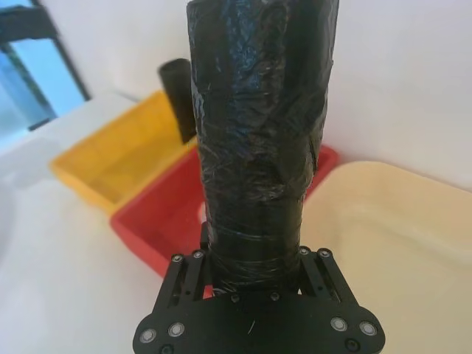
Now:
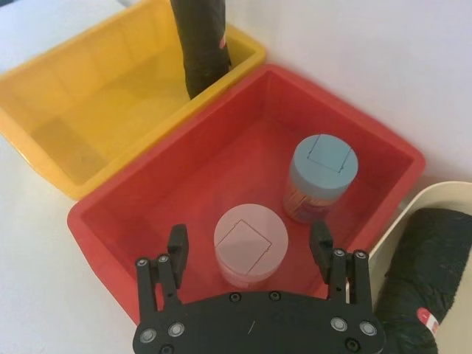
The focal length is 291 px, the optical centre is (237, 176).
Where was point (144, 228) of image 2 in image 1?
[159, 237]
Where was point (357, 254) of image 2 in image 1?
on the gripper
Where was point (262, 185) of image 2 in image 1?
hidden
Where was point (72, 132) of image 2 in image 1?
[106, 186]
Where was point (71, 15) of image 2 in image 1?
[100, 116]
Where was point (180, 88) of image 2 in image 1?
[178, 148]
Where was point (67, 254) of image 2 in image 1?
[107, 261]
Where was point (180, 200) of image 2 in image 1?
[183, 216]
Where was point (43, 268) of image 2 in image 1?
[91, 272]
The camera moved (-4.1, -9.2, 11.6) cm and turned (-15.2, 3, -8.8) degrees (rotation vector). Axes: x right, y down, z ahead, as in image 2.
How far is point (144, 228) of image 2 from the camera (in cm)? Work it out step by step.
In image 1: (159, 237)
Lens distortion: small
Without the rotation = (159, 237) rotated by (15.2, -3, 8.8) degrees = (141, 146)
Shift in y = 146 - 228 = -82 px
Pixels from centre = 146 - 176 = -30 px
Depth = (focal length * move down - pixels from centre * move ahead) / shift = (291 * (-9.2) - (-30) * 11.6) / (-82) = (-2677.2 - (-348)) / (-82) = -2329.2 / (-82) = 28.4 cm
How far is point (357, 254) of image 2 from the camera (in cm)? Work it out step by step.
In image 1: it moves with the camera, so can't triangulate
Depth: about 14.8 cm
